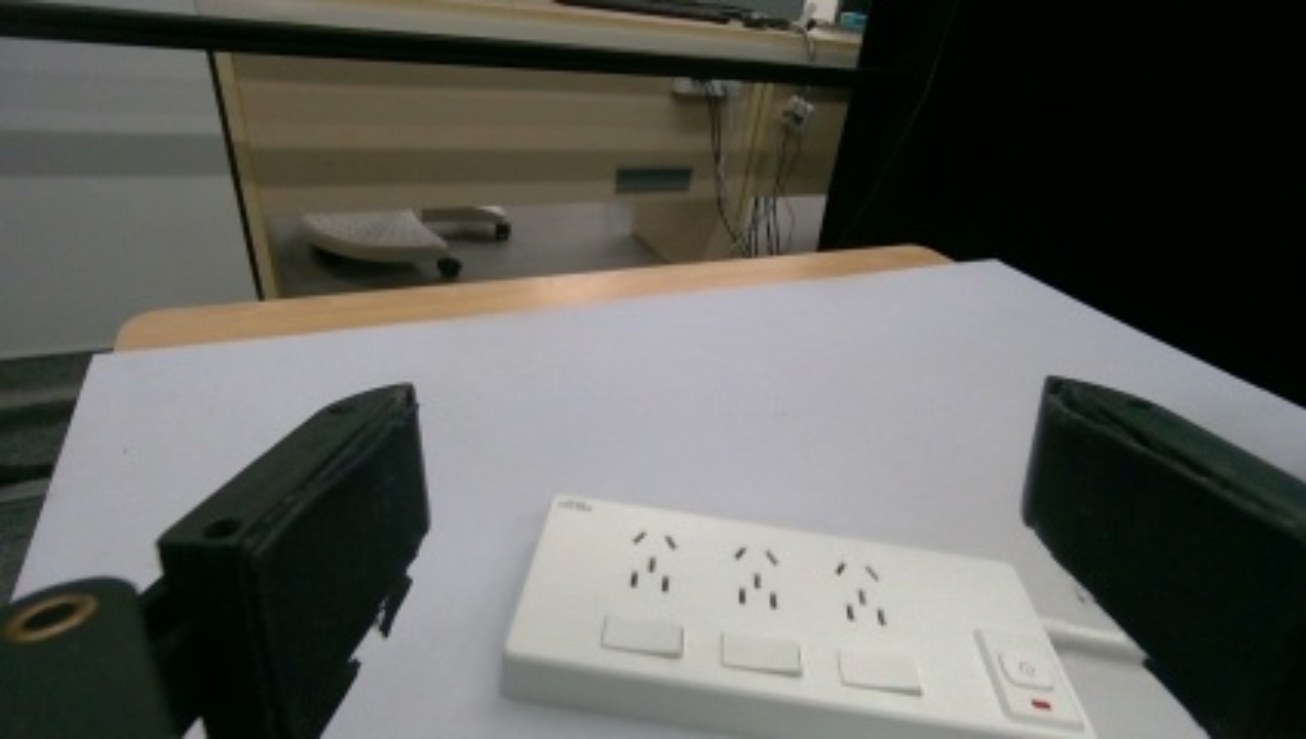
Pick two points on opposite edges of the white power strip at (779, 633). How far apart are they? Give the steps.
True span ≈ 21.1 cm
Edge pixels: (522, 594), (1067, 678)
Span in pixels = sqrt((1067 - 522)^2 + (678 - 594)^2) = 551 px
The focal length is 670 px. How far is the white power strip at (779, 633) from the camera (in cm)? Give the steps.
Distance = focal length * true span / span in pixels = 670 * 21.1 / 551 = 25.7 cm
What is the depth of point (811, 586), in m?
0.278
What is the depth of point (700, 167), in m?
1.688
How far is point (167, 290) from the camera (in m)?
1.224
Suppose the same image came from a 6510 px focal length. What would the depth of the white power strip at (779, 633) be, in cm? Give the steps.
Distance = focal length * true span / span in pixels = 6510 * 21.1 / 551 = 249.3 cm
